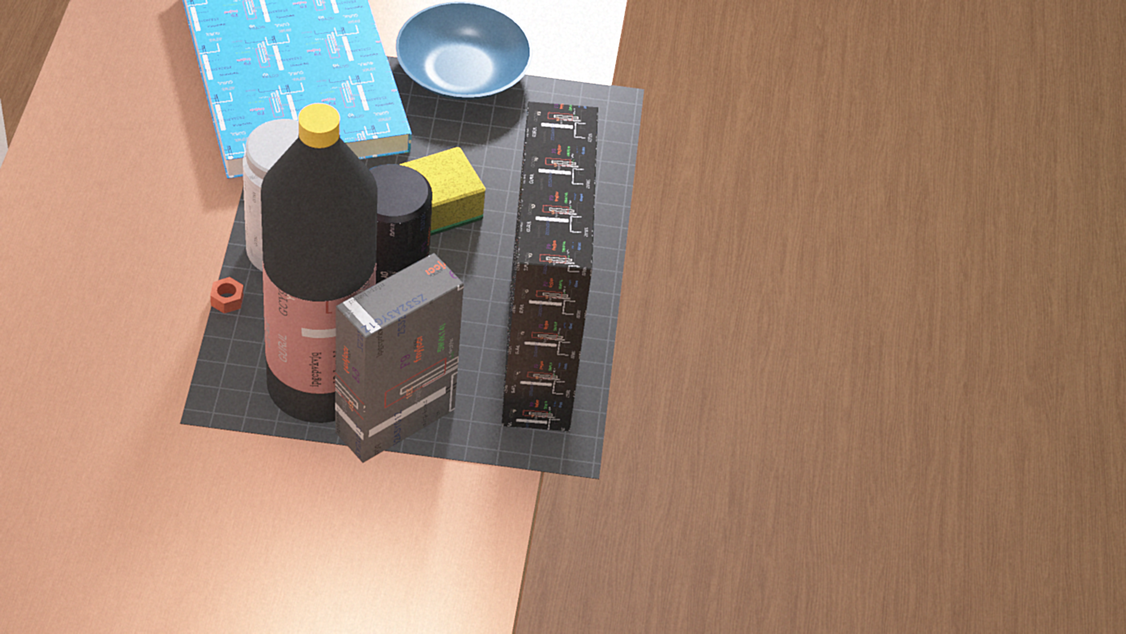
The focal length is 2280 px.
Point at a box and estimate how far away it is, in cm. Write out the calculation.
Position in the image: (550, 265)
Edge pixels: (538, 428), (565, 104)
Span in pixels = √((565 - 538)² + (428 - 104)²) = 325 px
Physical span ≈ 26.7 cm
Depth = focal length · physical span / span in pixels = 2280 · 26.7 / 325 = 187.3 cm
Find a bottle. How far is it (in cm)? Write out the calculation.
Position in the image: (313, 259)
Edge pixels: (263, 263), (376, 263)
Span in pixels = 376 - 263 = 113 px
Physical span ≈ 8.6 cm
Depth = focal length · physical span / span in pixels = 2280 · 8.6 / 113 = 173.5 cm
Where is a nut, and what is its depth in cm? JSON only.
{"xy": [225, 288], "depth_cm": 194.2}
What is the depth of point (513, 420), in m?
1.872
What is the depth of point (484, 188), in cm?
199.5
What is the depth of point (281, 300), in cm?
176.1
